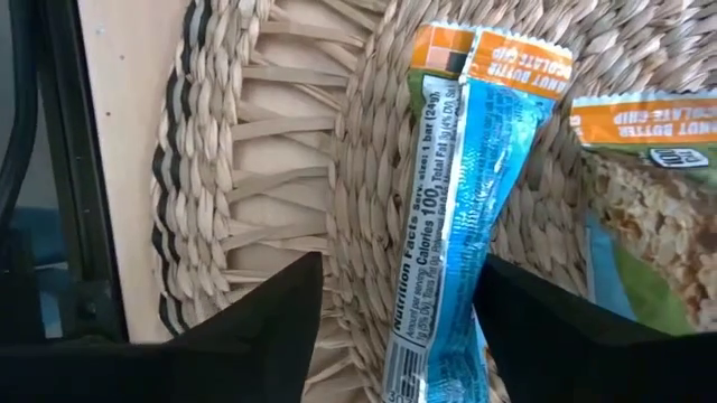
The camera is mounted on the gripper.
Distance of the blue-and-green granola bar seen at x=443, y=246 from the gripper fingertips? It's 20 mm.
